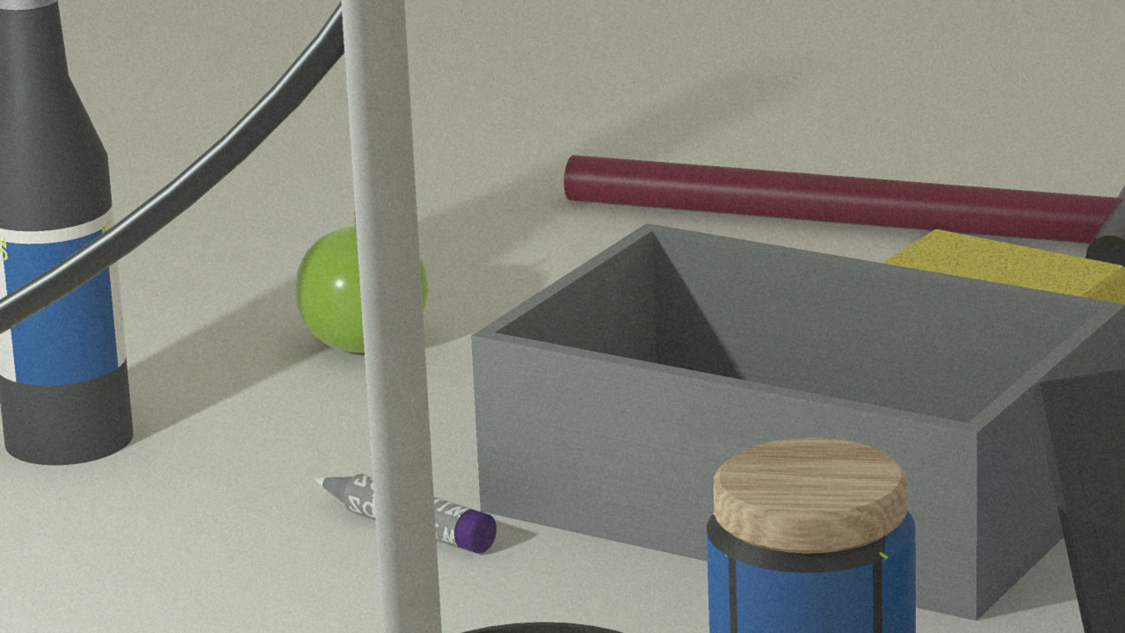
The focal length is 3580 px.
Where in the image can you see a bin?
(795, 333)

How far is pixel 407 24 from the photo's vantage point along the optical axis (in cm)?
226.6

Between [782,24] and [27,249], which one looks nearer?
[27,249]

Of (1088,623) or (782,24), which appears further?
(782,24)

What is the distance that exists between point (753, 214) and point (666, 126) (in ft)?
0.548

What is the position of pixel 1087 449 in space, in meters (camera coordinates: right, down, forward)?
(0.186, 0.047, 1.268)

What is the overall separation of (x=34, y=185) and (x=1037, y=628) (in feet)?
1.600

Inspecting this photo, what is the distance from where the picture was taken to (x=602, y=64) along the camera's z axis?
7.130ft

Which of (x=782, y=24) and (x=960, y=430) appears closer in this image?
(x=960, y=430)

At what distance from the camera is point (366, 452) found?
64.94 inches

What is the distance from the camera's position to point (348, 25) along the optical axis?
2.907 ft

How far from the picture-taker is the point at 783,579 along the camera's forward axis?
121.5cm

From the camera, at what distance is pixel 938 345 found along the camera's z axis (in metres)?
1.604

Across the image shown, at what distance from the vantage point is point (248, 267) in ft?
6.157

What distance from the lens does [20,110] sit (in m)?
1.597

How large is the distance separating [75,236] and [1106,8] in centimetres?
85.3

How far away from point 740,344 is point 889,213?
0.245 metres

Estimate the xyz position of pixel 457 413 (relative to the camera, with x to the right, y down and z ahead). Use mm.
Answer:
(-49, 46, 1687)
